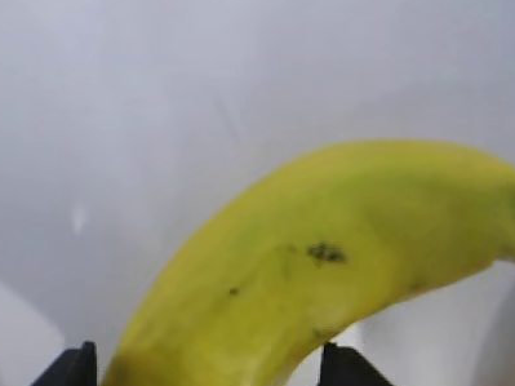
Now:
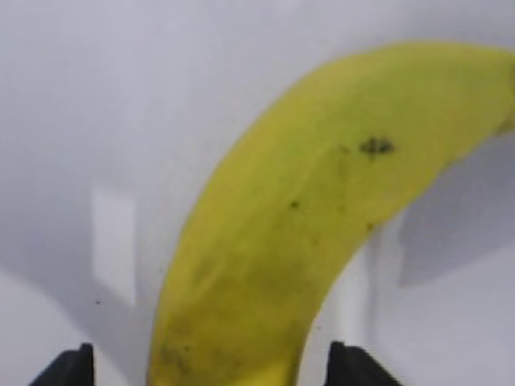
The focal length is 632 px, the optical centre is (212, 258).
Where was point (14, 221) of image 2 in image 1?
out of view
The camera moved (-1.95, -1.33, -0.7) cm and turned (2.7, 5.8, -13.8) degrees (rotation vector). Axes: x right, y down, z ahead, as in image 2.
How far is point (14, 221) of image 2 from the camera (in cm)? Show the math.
Same point in image 1: out of view, so can't triangulate
Depth by eye ≈ 15.5 cm
